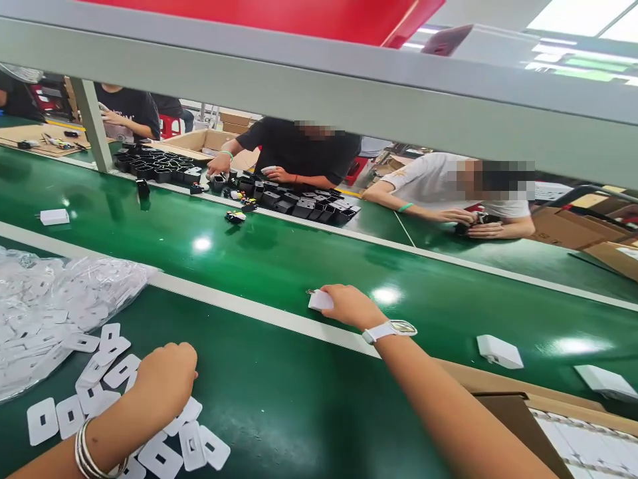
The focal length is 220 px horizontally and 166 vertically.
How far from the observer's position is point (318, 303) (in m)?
0.48

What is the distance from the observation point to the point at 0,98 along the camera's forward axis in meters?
0.52

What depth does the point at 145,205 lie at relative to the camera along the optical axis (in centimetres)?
58.9

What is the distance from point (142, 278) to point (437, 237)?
1.13 metres

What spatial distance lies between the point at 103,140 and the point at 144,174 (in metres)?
0.18

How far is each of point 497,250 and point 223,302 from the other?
3.528 feet

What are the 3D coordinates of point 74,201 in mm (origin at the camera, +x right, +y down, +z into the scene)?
(-1058, -235, 661)

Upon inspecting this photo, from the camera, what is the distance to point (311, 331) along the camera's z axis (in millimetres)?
447

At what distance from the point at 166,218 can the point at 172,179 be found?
0.699 feet

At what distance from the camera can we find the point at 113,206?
724 millimetres

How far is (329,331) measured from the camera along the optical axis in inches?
18.34

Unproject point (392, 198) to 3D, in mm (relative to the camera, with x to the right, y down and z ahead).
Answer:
(293, -244, 1203)

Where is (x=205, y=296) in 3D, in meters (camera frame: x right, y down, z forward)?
(-0.211, 0.150, 0.389)

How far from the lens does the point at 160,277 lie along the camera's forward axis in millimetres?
361

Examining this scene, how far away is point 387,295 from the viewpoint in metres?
0.69

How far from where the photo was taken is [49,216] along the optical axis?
0.33 m

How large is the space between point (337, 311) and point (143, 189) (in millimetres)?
680

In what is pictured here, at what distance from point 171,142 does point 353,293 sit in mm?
1337
